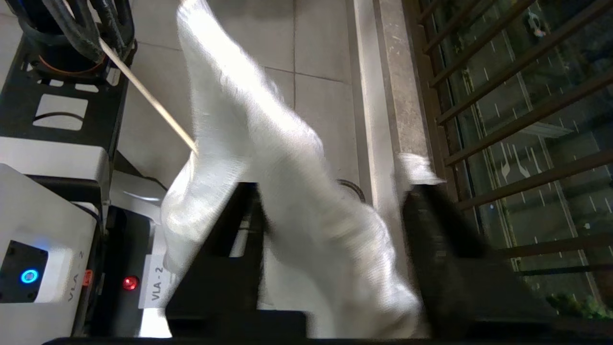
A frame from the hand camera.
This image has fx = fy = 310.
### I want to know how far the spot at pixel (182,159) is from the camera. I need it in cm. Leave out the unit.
96.2

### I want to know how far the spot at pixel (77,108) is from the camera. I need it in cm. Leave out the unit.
46.8

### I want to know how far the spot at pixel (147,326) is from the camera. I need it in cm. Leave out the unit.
56.7

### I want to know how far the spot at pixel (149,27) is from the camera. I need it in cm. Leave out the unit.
111.7

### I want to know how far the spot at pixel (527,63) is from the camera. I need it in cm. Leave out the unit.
65.4

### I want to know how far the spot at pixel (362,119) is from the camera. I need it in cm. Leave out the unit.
118.6

